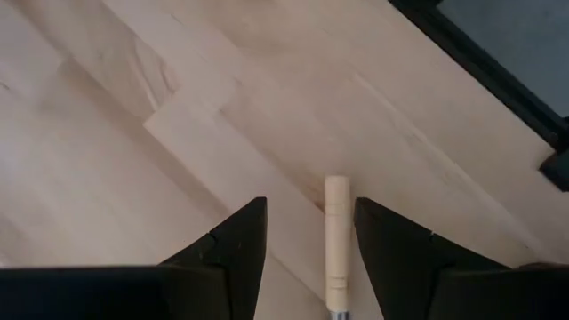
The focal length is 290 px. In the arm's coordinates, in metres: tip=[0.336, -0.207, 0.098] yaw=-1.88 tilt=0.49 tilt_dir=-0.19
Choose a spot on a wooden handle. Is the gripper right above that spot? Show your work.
Wooden handle: pixel (336, 185)
Going straight down, the gripper lands at: (310, 208)
Offset right in the picture ≈ 0.018 m
Offset up in the picture ≈ 0.015 m
Picture right, in the arm's axes = (cos(yaw), sin(yaw)) = (cos(-1.88), sin(-1.88)) = (-0.304, -0.953)
Picture up, in the arm's axes = (-sin(yaw), cos(yaw)) = (0.953, -0.304)
Move = offset right × picture right + offset up × picture up = 0.018 × (-0.304, -0.953) + 0.015 × (0.953, -0.304) = (0.009, -0.022) m
New position = tip + move = (0.336, -0.207) + (0.009, -0.022) = (0.345, -0.229) m
Distance to move = √(0.009² + (-0.022)²) = 0.024 m
Lined up (within 0.02 m)? 0.024 ≥ 0.02, so no
